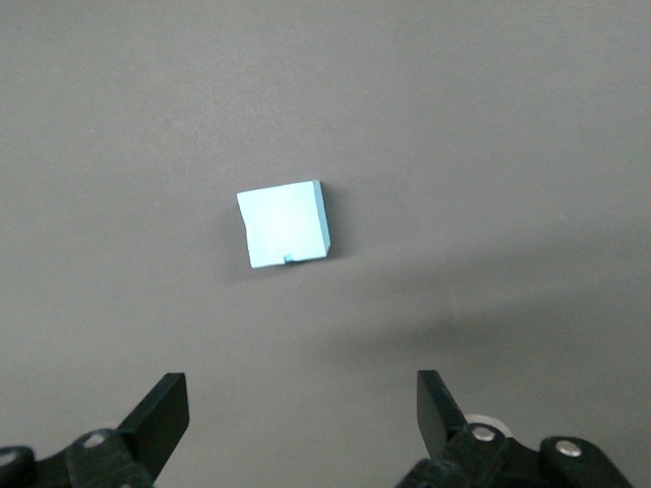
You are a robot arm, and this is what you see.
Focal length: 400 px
**Question:** Taking depth into account, what's the distance between point (519, 61) and point (589, 86)?
**Answer:** Around 6 centimetres.

**Question:** Locate a pale square with one point.
**Answer:** (285, 223)

**Question:** How far is it from point (387, 438) over to point (204, 436)?
**Answer:** Around 18 centimetres.

